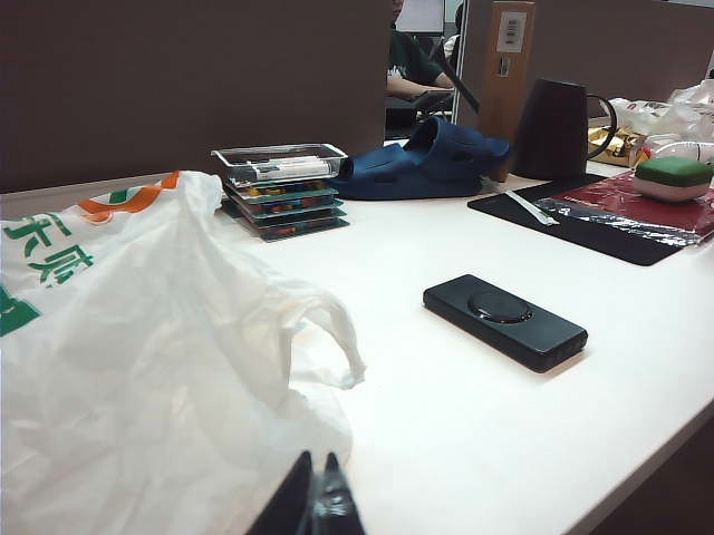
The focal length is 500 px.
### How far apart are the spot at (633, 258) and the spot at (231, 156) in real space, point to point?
about 0.544 m

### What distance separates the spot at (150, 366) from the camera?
about 0.254 m

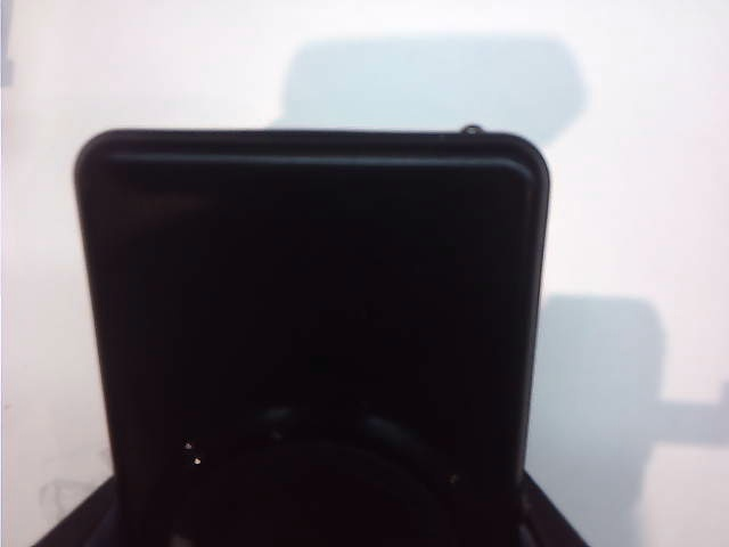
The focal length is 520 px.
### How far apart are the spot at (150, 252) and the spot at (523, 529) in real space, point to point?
about 0.075 m

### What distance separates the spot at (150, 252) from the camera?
about 0.081 m

